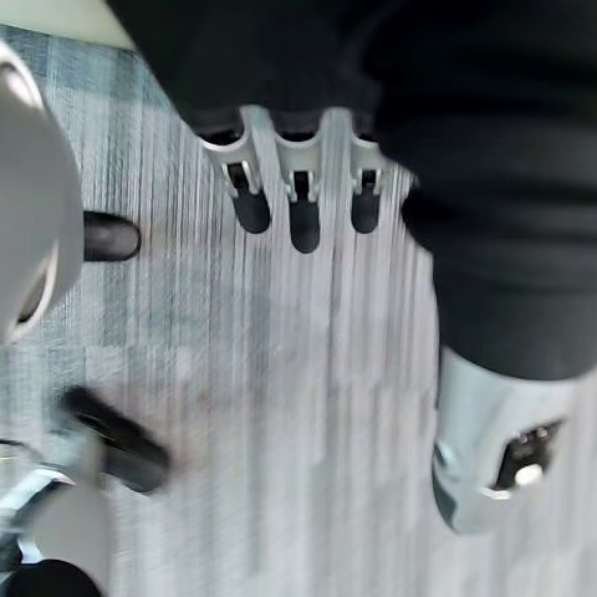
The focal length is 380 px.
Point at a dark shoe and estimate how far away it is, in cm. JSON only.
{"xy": [112, 236], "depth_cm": 51.1}
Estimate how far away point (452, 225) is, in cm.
7.6
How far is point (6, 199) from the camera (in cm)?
17.2
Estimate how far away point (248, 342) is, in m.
0.600
